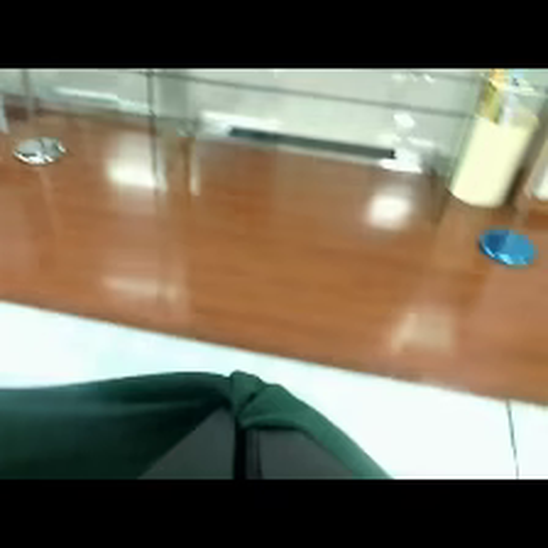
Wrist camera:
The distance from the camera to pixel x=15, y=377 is 33.6 inches.
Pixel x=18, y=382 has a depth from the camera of 33.2 inches.
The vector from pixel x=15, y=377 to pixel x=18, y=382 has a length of 0.5 inches.
